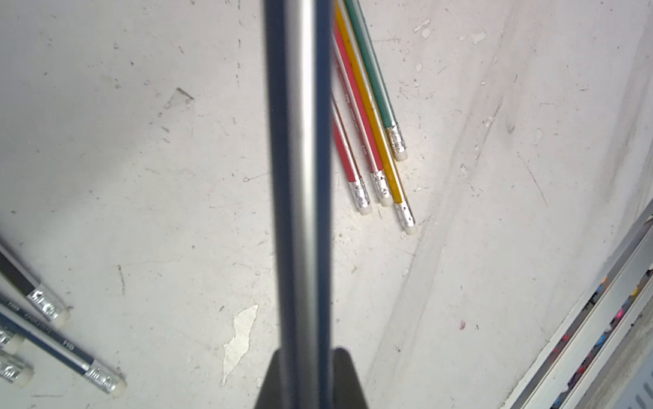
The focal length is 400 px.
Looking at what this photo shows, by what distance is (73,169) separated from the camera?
171 millimetres

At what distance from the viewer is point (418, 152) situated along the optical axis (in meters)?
0.229

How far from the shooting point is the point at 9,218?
16.7cm

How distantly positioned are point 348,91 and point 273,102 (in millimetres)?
165

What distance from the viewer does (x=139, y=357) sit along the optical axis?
0.650 feet

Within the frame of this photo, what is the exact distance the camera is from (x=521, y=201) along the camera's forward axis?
0.263 m

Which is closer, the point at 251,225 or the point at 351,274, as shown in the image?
the point at 251,225

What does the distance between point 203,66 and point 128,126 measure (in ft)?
0.137

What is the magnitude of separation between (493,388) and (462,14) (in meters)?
0.222

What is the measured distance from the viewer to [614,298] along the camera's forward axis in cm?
31.5

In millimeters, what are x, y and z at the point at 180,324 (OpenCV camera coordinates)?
(-70, 52, 202)

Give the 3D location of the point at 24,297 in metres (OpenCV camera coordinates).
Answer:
(-0.126, 0.035, 0.172)

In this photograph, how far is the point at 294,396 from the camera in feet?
0.216

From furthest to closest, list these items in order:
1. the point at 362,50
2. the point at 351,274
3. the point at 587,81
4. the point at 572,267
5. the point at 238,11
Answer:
the point at 572,267 > the point at 587,81 > the point at 351,274 > the point at 362,50 > the point at 238,11

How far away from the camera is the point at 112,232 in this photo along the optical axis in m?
0.182

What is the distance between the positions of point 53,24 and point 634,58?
35.0 centimetres

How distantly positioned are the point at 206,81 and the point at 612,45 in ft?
0.878

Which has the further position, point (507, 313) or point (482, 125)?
point (507, 313)

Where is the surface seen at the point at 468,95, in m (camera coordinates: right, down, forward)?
(0.083, -0.061, 0.234)

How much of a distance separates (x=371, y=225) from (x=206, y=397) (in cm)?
11.6

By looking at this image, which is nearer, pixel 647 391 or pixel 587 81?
pixel 587 81

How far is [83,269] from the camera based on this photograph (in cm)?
18.1

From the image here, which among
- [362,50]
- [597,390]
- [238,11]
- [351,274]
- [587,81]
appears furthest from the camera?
[597,390]
